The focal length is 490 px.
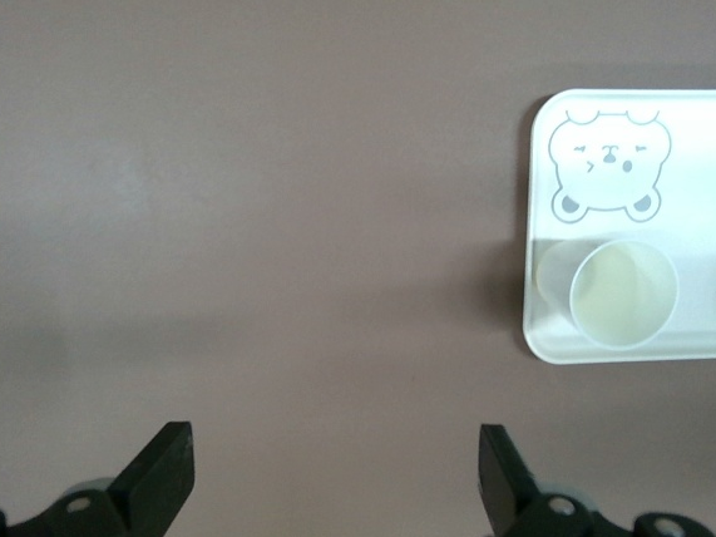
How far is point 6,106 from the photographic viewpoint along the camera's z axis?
1.195ft

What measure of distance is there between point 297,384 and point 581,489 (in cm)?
27.6

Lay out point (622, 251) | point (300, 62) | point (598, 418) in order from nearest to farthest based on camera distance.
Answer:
point (300, 62) → point (622, 251) → point (598, 418)

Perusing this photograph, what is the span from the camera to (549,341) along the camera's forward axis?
1.328 feet

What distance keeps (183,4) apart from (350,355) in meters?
0.299

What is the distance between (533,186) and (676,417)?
0.826ft

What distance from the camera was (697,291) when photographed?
41.0cm

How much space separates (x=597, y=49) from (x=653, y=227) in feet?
0.499

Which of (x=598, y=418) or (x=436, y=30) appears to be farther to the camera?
(x=598, y=418)

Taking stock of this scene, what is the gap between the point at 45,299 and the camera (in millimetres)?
389

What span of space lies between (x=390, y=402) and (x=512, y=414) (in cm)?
10.8

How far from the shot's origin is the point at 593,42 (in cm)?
37.4

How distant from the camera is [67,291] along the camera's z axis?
0.389 meters

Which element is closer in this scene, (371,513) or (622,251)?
(622,251)

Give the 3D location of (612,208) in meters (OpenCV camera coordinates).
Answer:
(0.210, -0.049, 0.394)

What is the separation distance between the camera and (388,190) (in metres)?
0.386

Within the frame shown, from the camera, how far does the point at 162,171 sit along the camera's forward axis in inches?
14.83

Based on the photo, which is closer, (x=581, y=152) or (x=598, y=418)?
(x=581, y=152)

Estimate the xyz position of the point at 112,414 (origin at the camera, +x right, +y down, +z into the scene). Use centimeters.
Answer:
(-20.5, 12.2, 40.7)

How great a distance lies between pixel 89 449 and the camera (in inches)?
16.17

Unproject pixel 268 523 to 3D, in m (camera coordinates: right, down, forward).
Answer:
(-0.079, 0.225, 0.429)

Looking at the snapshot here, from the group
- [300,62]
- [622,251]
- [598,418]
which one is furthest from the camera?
[598,418]

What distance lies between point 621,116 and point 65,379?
0.499m
